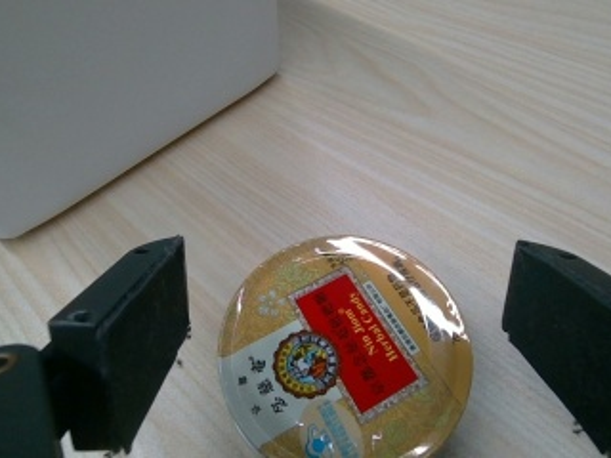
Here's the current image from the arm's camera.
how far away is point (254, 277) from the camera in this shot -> 4.9 inches.
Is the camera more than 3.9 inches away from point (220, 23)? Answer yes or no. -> Yes.
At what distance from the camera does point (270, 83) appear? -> 8.4 inches.
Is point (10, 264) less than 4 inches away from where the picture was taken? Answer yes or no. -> No.
